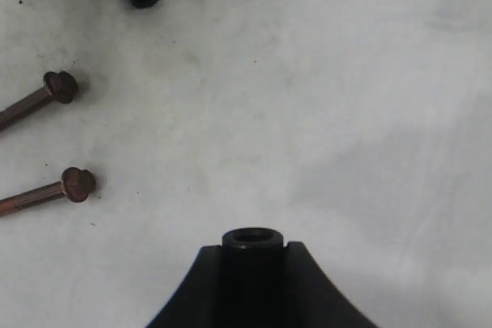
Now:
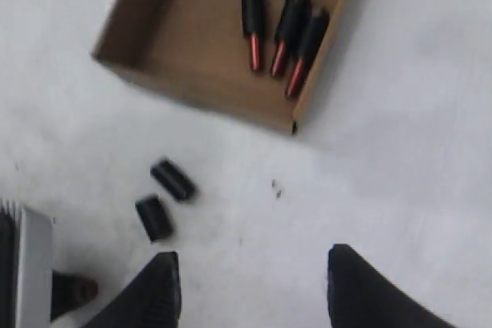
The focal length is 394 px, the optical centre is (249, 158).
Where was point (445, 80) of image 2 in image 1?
out of view
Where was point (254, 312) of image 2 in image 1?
[267, 68]
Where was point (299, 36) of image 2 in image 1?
out of view
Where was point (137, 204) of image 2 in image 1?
out of view
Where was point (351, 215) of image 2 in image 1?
out of view
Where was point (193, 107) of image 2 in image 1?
out of view
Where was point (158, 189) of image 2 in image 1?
out of view
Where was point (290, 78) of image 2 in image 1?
out of view
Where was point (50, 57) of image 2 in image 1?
out of view
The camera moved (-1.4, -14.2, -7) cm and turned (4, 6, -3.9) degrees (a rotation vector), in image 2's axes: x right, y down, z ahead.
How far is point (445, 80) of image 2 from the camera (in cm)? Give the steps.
Match in image 1: out of view, so can't triangulate
Estimated depth: about 29.4 cm
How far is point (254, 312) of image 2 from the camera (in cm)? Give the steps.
Match in image 1: (267, 68)
Lens distortion: small
With the camera's turn undone = (267, 68) rotated by (-4, -6, 3.9) degrees = (231, 97)
Parallax in y = 97 - 312 = -215 px
Pixels from centre = 97 - 158 = -61 px
Depth = (focal length * move down - pixels from centre * move ahead) / parallax = (394 * (-14.2) - (-61) * (-7)) / (-215) = (-5594.8 - 427) / (-215) = -6021.8 / (-215) = 28.0 cm
